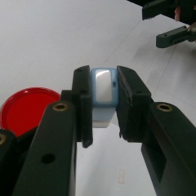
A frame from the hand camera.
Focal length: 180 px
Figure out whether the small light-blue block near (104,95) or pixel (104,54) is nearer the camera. small light-blue block near (104,95)
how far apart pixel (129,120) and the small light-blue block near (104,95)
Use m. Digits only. 0.023
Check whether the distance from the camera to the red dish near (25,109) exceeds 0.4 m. Nope.
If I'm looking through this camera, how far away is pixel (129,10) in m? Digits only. 0.419
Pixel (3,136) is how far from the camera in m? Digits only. 0.061
